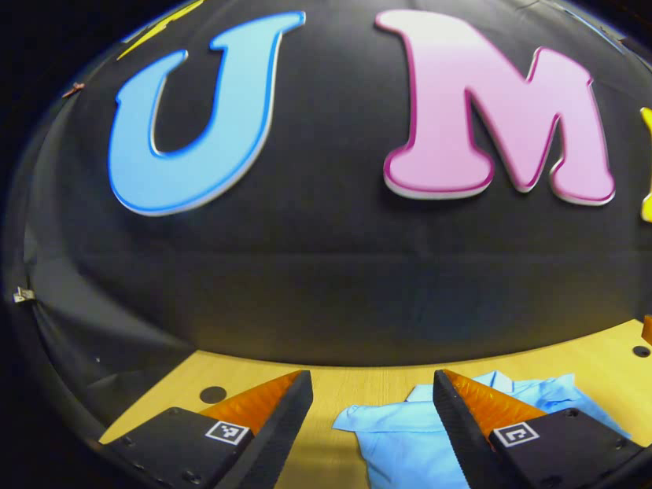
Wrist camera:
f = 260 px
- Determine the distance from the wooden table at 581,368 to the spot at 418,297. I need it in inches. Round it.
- 14 inches.
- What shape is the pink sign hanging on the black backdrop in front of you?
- It is shaped like a capital letter M with rounded, flared ends.
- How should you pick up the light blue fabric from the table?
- Pinch a raised edge and lift gently
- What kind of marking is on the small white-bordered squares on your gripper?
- Black-and-white fiducial-style patterns
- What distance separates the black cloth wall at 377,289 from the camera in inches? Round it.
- 11 inches.
